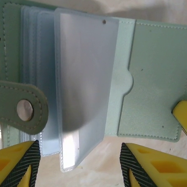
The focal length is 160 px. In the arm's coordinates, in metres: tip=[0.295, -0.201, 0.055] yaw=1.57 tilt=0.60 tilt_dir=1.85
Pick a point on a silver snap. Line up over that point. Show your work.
Silver snap: at (24, 110)
Where the gripper would land: (70, 140)
Gap right in the picture ≈ -0.026 m
Gap up in the picture ≈ 0.028 m
Picture right, in the arm's axes = (cos(yaw), sin(yaw)) = (cos(1.57), sin(1.57)) = (0.001, 1.000)
Picture up, in the arm's axes = (-sin(yaw), cos(yaw)) = (-1.000, 0.001)
Move = gap right × picture right + gap up × picture up = -0.026 × (0.001, 1.000) + 0.028 × (-1.000, 0.001) = (-0.028, -0.026) m
Goal = tip + move = (0.295, -0.201) + (-0.028, -0.026) = (0.267, -0.227) m
Distance to move = √((-0.028)² + (-0.026)²) = 0.038 m
Lined up before the move (within 0.02 m)? 0.038 ≥ 0.02, so no
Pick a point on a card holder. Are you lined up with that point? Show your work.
Card holder: at (156, 72)
Where the gripper would land: (70, 140)
Gap right in the picture ≈ 0.088 m
Gap up in the picture ≈ 0.034 m
Picture right, in the arm's axes = (cos(yaw), sin(yaw)) = (cos(1.57), sin(1.57)) = (0.001, 1.000)
Picture up, in the arm's axes = (-sin(yaw), cos(yaw)) = (-1.000, 0.001)
Move = gap right × picture right + gap up × picture up = 0.088 × (0.001, 1.000) + 0.034 × (-1.000, 0.001) = (-0.034, 0.088) m
Goal = tip + move = (0.295, -0.201) + (-0.034, 0.088) = (0.261, -0.113) m
Distance to move = √((-0.034)² + 0.088²) = 0.094 m
Lined up (within 0.02 m)? 0.094 ≥ 0.02, so no
